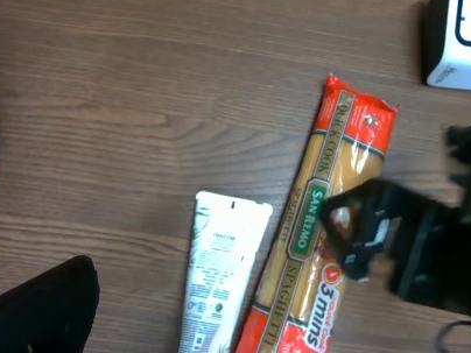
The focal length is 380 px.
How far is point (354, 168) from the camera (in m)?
0.38
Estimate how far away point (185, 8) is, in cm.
44.0
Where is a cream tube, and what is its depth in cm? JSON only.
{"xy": [231, 219], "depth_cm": 36.9}
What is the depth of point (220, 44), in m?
0.43
